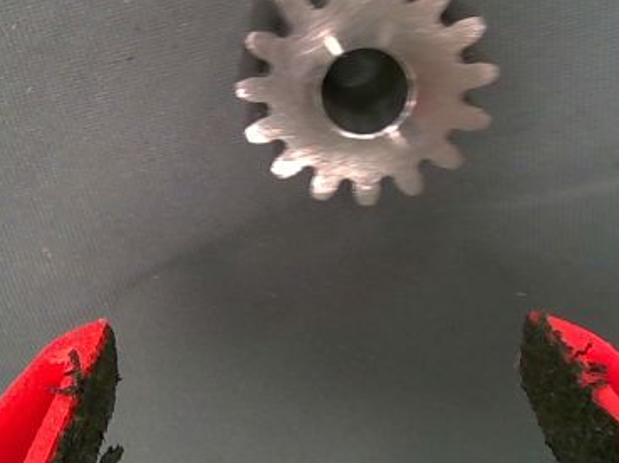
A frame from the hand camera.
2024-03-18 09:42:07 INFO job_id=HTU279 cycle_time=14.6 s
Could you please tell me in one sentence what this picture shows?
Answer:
The picture shows a silver metal gear with a round central hole lying on a dark grey surface, with two red and black gripper fingers at the lower edges.
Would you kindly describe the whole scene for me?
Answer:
A shiny metal gear with a round hole in its middle lies on a dark grey, finely textured surface near the top of the view, with its upper edge cut off. Two red gripper fingers with rough black inner pads reach in from the lower left and lower right corners. The space between the fingers is empty.
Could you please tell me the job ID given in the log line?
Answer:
HTU279
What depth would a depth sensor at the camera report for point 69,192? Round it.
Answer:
14 cm
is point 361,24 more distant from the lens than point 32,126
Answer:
No
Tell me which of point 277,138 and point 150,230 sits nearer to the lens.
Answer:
Point 277,138
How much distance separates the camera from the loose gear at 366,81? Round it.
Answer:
12 cm
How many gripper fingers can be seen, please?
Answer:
Two gripper fingers
